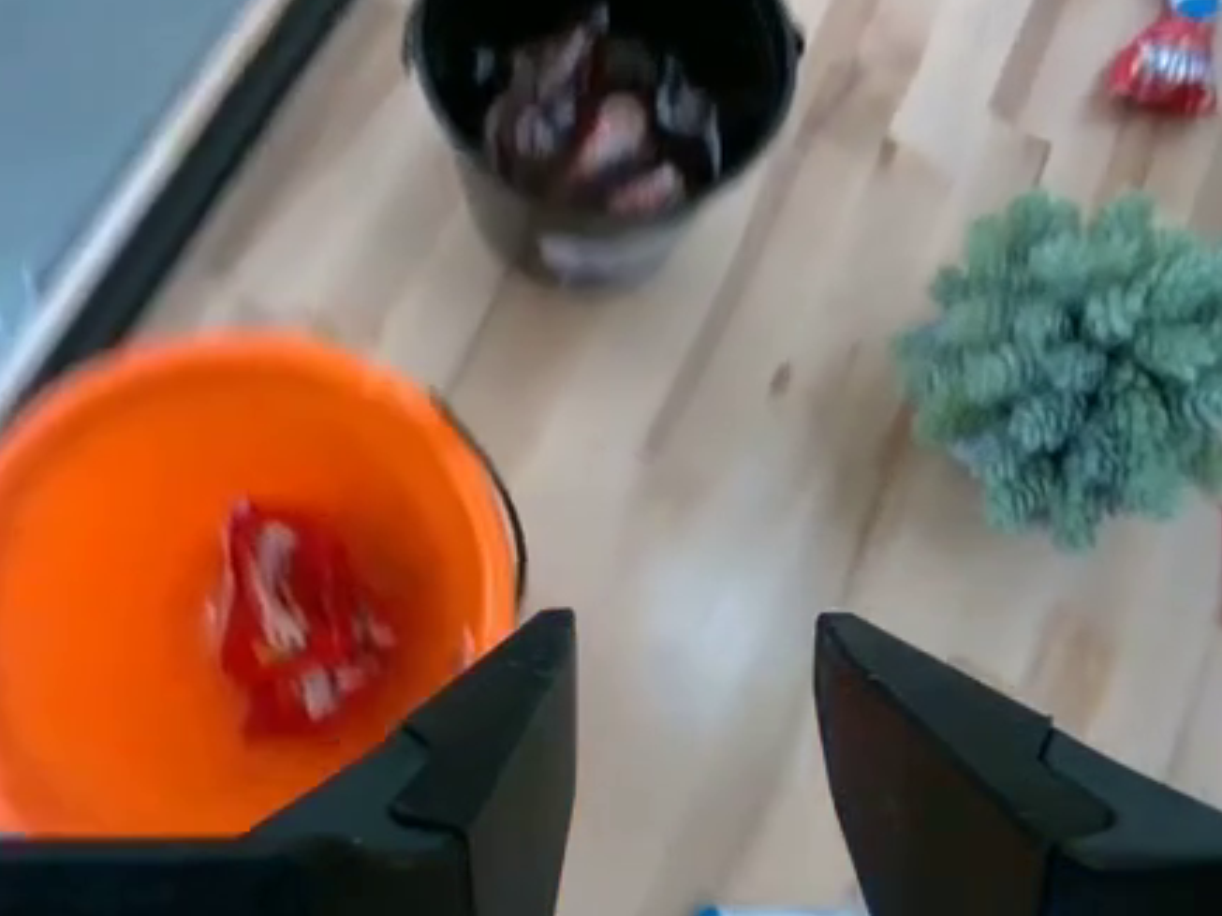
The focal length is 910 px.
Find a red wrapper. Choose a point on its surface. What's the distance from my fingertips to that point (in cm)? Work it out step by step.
Where the fingertips would meet: pixel (702, 651), depth ≈ 11.0 cm
Red wrapper: pixel (290, 613), depth ≈ 36.4 cm
Forward = object depth − fingertip depth = 36.4 − 11.0 = 25.4 cm
Right of the fingertips ≈ -14.1 cm
Down from the fingertips ≈ 3.0 cm
Total distance = √(forward² + right² + down²) = √(25.4² + (-14.1)² + 3.0²) = 29.2 cm
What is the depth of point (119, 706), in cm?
31.1
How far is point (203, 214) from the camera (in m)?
0.421
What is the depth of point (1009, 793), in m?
0.065
